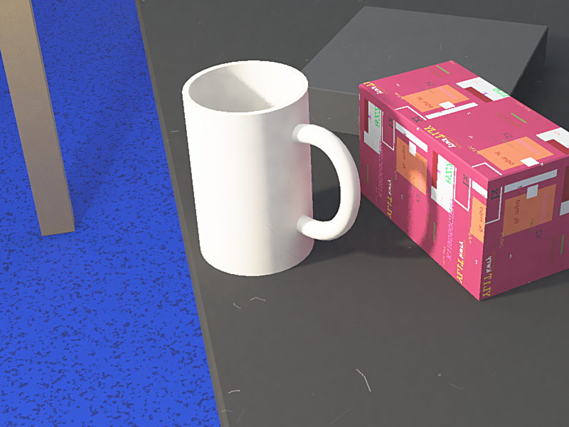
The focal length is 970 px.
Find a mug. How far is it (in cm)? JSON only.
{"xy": [259, 167], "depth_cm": 49.8}
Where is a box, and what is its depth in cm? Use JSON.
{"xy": [467, 175], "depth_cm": 48.1}
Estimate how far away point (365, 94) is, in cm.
55.9
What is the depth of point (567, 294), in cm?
50.7
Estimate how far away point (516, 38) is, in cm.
71.2
